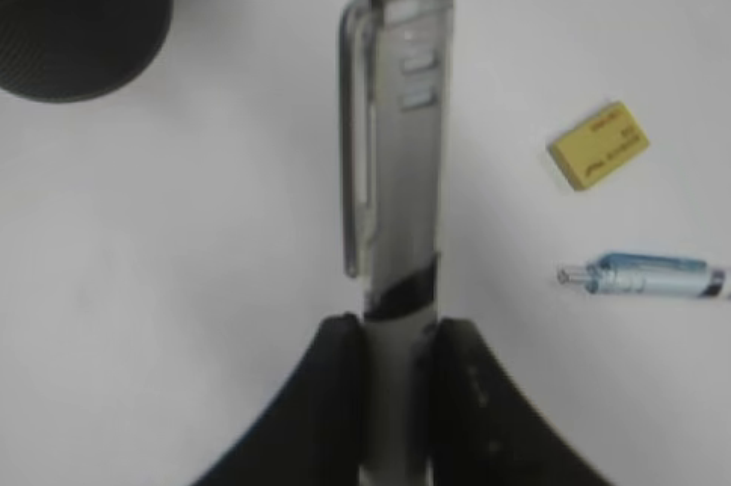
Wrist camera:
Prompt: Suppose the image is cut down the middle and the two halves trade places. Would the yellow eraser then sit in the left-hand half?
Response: yes

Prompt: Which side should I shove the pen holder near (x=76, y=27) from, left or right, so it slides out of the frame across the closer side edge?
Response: right

